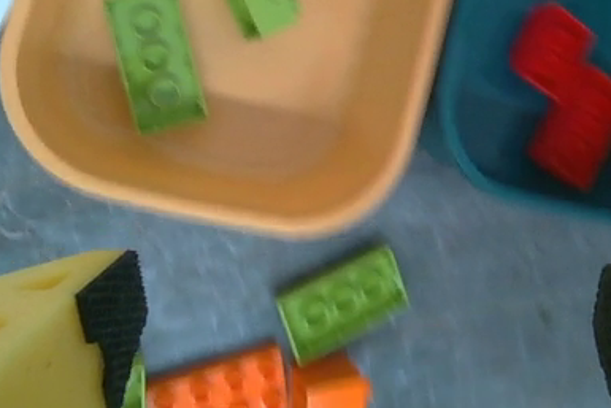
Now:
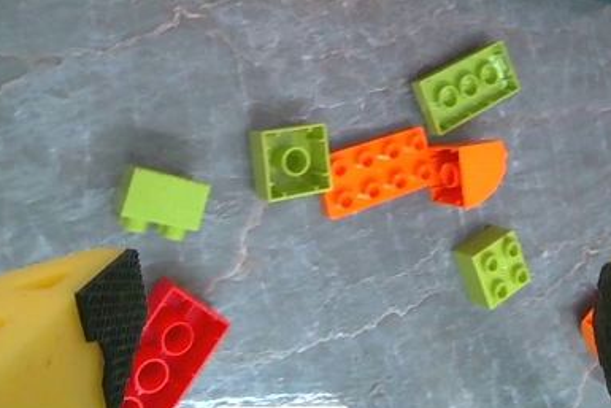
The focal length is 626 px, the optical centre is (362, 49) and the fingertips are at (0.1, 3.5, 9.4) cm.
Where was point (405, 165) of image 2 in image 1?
[250, 396]
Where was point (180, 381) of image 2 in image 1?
out of view
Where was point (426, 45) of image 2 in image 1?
[301, 249]
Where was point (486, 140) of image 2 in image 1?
[349, 376]
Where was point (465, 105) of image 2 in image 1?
[337, 323]
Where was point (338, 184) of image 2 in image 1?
out of view
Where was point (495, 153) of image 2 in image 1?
[352, 399]
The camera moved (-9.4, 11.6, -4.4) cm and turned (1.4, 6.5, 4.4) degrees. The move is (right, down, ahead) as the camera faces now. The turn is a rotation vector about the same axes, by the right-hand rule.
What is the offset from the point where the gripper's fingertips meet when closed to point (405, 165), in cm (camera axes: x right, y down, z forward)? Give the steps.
In image 1: (250, 396)
Lens distortion: small
Without the rotation = (250, 396) rotated by (-1.4, -6.5, -4.4) degrees = (202, 436)
Disparity in y = 436 − 165 = 271 px
Pixels from centre = 436 − 49 = 387 px
Depth = (focal length × move down − pixels from centre × move ahead) ÷ disparity = (626 × 11.6 − 387 × (-4.4)) ÷ 271 = (7261.6 − (-1702.8)) ÷ 271 = 8964.4 ÷ 271 = 33.1 cm
Right of the camera = (x − centre x) × depth ÷ focal length = (405 − 362) × 33.1 ÷ 626 = 2.3 cm
Down from the camera = (y − centre y) × depth ÷ focal length = (165 − 49) × 33.1 ÷ 626 = 6.1 cm
Offset = (right, down, depth) − fingertips = (2.3, 6.1, 33.1) − (0.1, 3.5, 9.4) = (2.2, 2.6, 23.7) cm
Would closing now pinch that exact spot? no
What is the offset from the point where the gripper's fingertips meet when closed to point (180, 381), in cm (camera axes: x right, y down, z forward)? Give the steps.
In image 1: out of view, so can't triangulate
Depth ≈ 25.2 cm
Right of the camera ≈ -7.4 cm
Down from the camera ≈ 13.5 cm
Offset = (right, down, depth) − fingertips = (-7.4, 13.5, 25.2) − (0.1, 3.5, 9.4) = (-7.5, 10.0, 15.8) cm
Would closing now pinch that exact spot? no
